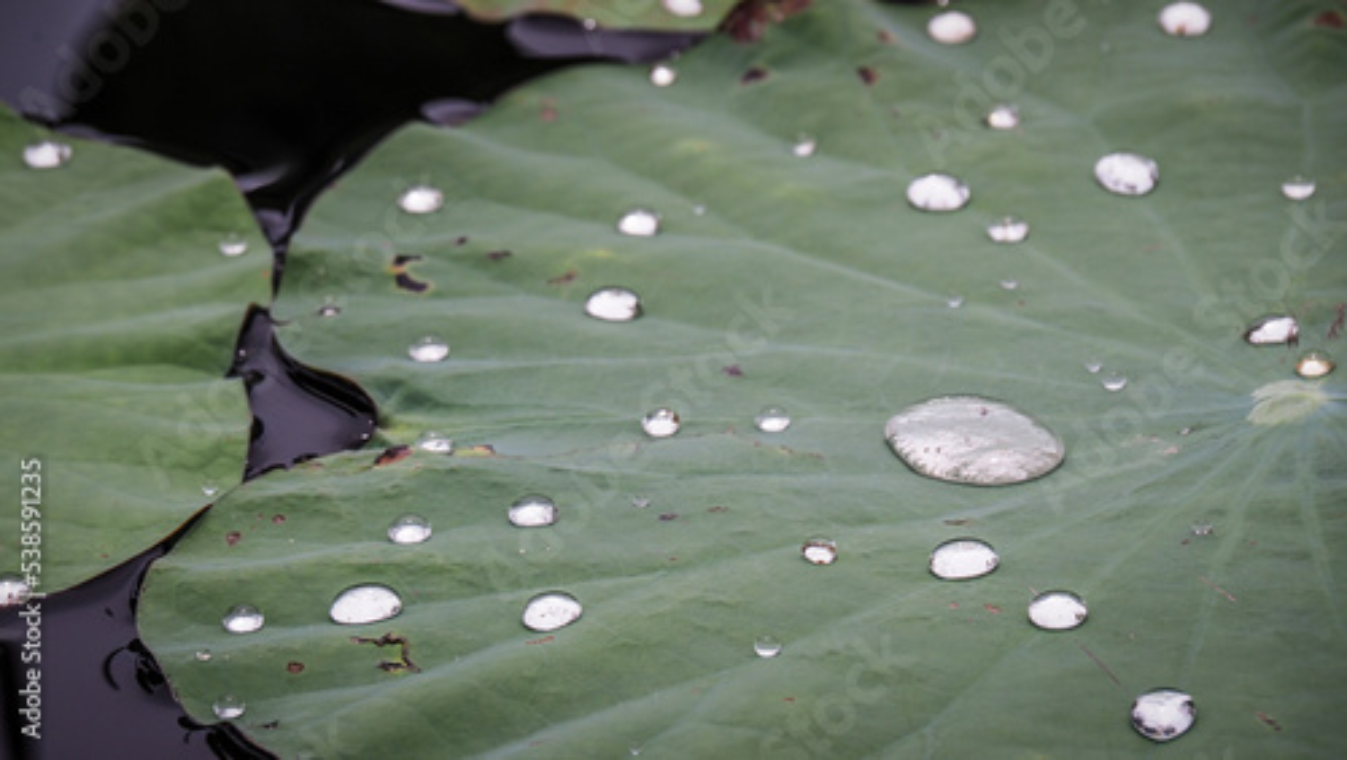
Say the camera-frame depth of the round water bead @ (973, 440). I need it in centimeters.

30.2 cm.

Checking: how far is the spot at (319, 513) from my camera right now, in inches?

12.1 in.

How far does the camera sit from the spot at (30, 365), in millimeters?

328 mm.

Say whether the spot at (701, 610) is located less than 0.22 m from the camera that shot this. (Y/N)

N.

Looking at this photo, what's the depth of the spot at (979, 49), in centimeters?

39.2 cm.

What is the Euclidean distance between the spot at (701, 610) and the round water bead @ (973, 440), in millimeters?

50 mm.

